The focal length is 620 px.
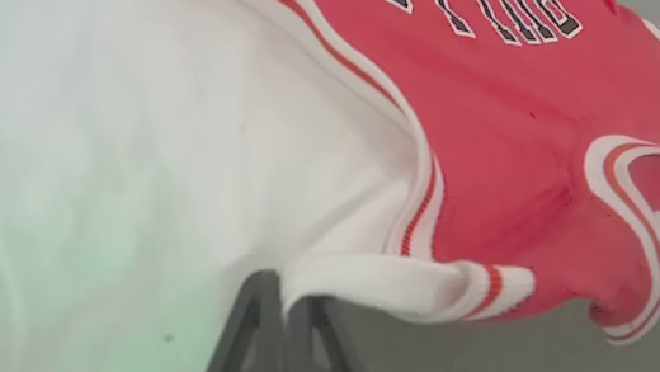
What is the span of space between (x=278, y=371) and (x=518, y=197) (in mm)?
178

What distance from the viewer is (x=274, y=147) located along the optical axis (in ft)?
0.583

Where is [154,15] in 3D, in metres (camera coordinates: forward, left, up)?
(0.177, 0.050, 0.048)

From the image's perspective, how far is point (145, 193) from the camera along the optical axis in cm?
15.4

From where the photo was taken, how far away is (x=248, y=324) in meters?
0.088

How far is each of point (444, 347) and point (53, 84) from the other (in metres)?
0.148

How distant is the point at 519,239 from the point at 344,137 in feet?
0.261

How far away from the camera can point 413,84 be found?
0.779 ft

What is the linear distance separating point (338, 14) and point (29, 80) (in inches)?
4.59

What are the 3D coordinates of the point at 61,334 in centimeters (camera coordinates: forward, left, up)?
(13.2, 5.9, -3.3)

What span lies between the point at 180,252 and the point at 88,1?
7.3cm

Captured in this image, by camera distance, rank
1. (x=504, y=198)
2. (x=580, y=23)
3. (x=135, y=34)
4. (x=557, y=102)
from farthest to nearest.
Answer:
(x=580, y=23)
(x=557, y=102)
(x=504, y=198)
(x=135, y=34)

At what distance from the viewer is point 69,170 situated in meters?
0.147

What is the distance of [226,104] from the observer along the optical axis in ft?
0.581

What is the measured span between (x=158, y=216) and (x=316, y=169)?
4.9cm

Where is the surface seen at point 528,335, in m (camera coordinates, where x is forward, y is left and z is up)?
(0.247, -0.079, -0.060)

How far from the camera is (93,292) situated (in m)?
0.139

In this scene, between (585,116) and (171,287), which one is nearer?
(171,287)

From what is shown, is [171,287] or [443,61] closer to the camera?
[171,287]

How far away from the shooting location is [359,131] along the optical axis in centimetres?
19.6

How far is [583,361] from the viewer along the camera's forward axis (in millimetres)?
266

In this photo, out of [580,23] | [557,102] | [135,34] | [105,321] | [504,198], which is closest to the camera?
[105,321]

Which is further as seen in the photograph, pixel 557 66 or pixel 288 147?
pixel 557 66
